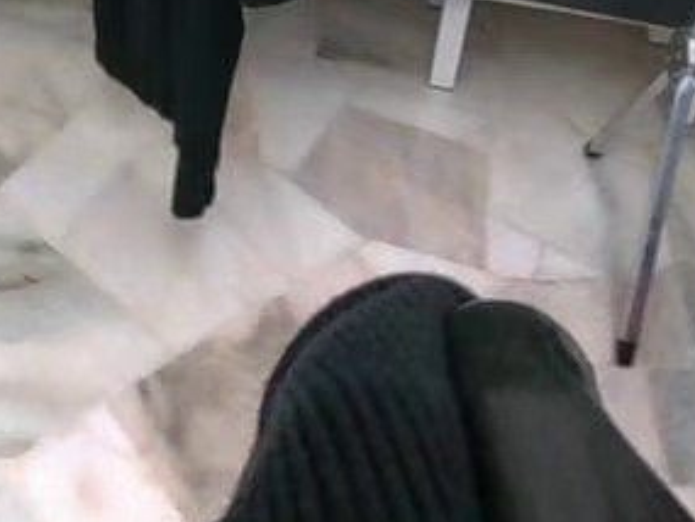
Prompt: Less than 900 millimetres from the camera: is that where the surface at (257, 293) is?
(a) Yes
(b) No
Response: b

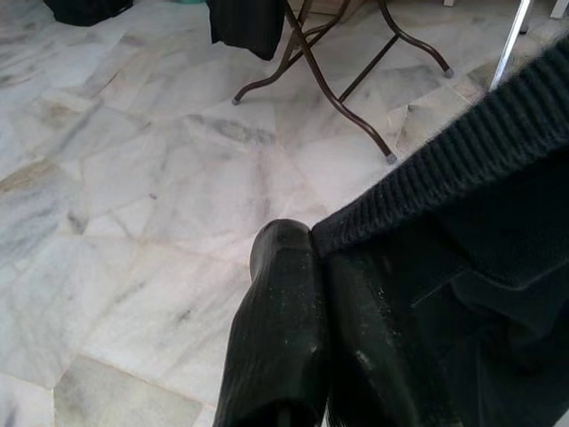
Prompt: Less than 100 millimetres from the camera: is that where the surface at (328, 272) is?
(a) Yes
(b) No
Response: a

